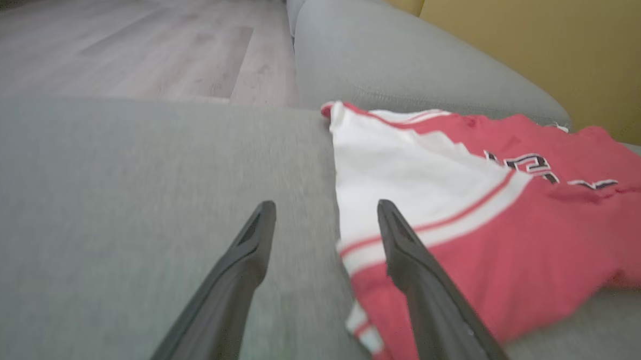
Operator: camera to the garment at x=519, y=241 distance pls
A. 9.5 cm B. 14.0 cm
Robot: B
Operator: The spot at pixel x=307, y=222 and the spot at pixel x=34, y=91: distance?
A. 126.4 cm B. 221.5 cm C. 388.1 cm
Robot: A
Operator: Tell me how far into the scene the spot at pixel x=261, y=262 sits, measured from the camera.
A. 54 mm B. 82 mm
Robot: B
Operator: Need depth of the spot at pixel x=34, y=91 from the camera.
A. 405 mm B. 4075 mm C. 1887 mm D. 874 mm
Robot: D
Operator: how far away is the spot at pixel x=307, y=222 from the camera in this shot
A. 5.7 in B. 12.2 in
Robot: A
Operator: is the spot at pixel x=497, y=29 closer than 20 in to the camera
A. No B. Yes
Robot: A
